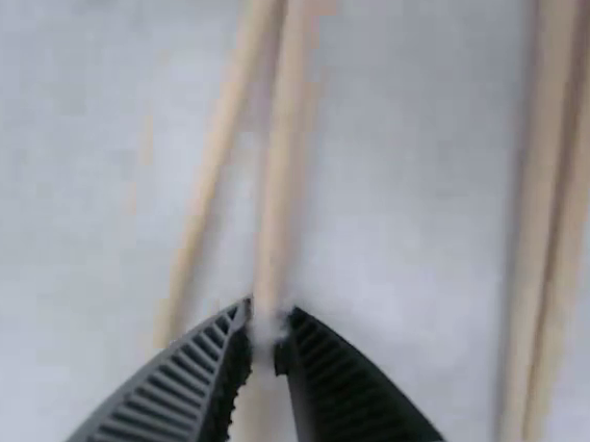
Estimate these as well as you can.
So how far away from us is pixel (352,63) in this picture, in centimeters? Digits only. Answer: 12.0
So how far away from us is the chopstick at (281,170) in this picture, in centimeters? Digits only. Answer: 12.7
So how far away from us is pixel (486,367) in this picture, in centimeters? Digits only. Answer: 14.9
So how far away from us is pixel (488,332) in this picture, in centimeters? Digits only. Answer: 14.4
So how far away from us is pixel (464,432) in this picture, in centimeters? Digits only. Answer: 15.8
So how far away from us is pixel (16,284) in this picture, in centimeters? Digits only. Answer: 14.2
